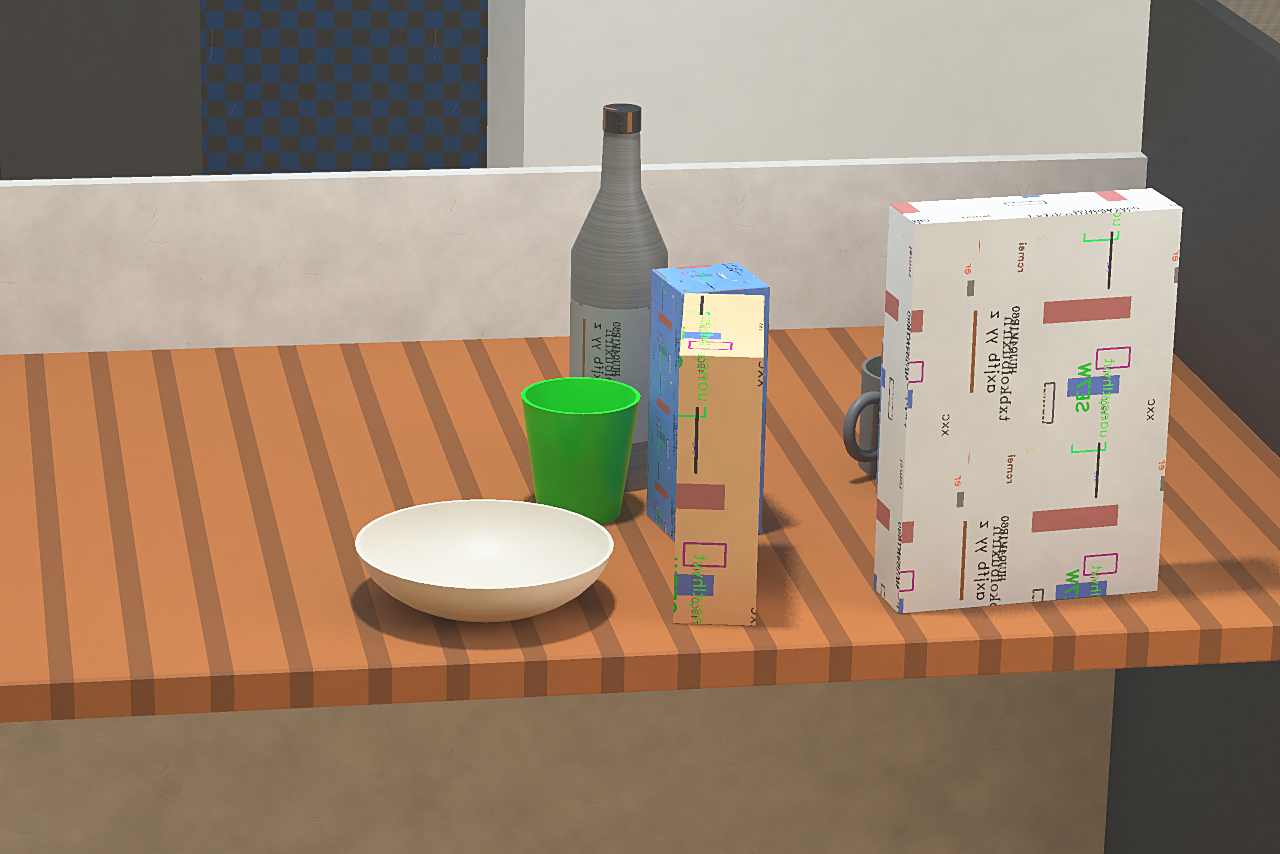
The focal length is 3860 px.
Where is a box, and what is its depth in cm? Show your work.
Pixel: (718, 459)
Edge pixels: (713, 624), (723, 294)
Size in pixels = √((723 - 713)² + (624 - 294)²) = 330 px
Physical size ≈ 24.7 cm
Distance = focal length × physical size / size in pixels = 3860 × 24.7 / 330 = 288.9 cm
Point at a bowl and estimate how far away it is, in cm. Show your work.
Pixel: (484, 557)
Edge pixels: (360, 560), (608, 560)
Size in pixels = 608 - 360 = 248 px
Physical size ≈ 17.7 cm
Distance = focal length × physical size / size in pixels = 3860 × 17.7 / 248 = 275.5 cm
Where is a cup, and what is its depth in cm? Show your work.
Pixel: (580, 443)
Edge pixels: (527, 439), (629, 456)
Size in pixels = √((629 - 527)² + (456 - 439)²) = 103 px
Physical size ≈ 7.9 cm
Distance = focal length × physical size / size in pixels = 3860 × 7.9 / 103 = 296.1 cm
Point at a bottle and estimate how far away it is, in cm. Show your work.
Pixel: (617, 277)
Edge pixels: (570, 296), (650, 298)
Size in pixels = √((650 - 570)² + (298 - 296)²) = 80 px
Physical size ≈ 6.4 cm
Distance = focal length × physical size / size in pixels = 3860 × 6.4 / 80 = 308.8 cm
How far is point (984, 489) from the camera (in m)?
2.786
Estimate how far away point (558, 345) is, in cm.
340.5
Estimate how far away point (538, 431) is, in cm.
294.2
